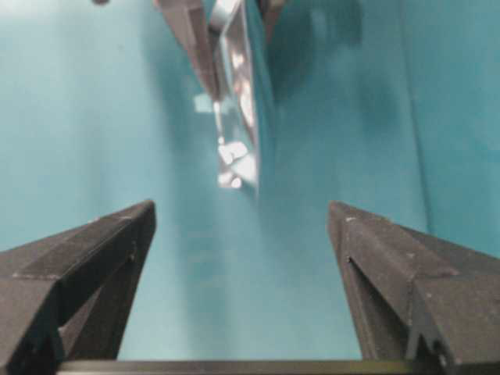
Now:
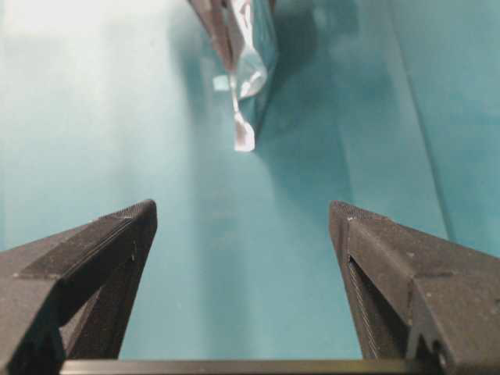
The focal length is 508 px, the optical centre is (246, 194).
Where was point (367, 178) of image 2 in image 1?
hidden
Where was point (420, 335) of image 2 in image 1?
on the gripper
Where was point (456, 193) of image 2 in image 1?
[447, 236]
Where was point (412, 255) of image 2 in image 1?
on the gripper
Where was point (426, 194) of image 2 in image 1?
hidden
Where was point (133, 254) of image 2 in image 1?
on the gripper
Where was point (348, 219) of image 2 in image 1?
on the gripper
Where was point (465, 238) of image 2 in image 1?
hidden
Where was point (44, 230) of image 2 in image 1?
hidden
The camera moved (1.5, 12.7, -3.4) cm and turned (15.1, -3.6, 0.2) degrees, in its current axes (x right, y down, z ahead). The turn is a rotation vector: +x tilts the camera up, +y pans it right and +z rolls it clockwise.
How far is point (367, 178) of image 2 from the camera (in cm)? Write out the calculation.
In image 1: hidden, so can't triangulate
Depth ≈ 38.7 cm
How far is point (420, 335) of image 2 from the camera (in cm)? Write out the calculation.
In image 1: it moves with the camera, so can't triangulate
Depth ≈ 8.7 cm
